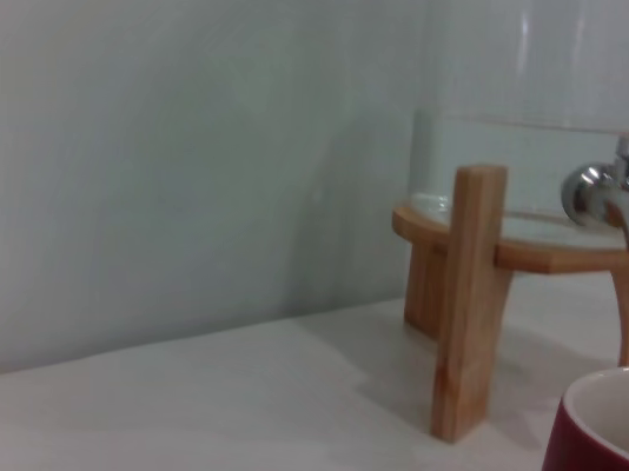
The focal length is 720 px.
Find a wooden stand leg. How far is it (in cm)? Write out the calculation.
Position in the image: (477, 285)
Edges: (462, 436), (488, 166)
Span in pixels = √((488 - 462)² + (436 - 166)²) = 271 px
Real span ≈ 14.2 cm
Depth = focal length · real span / span in pixels = 720 · 14.2 / 271 = 37.7 cm
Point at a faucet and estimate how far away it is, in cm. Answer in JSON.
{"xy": [597, 193], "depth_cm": 34.9}
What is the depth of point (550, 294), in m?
0.636
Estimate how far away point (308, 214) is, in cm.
53.4
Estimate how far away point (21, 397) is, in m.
0.389
